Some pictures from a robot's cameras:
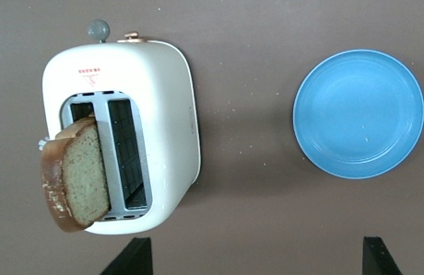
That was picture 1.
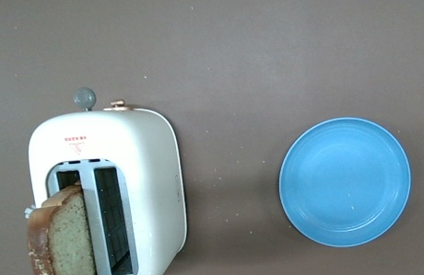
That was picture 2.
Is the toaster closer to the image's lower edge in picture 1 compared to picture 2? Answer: No
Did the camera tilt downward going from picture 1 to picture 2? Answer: No
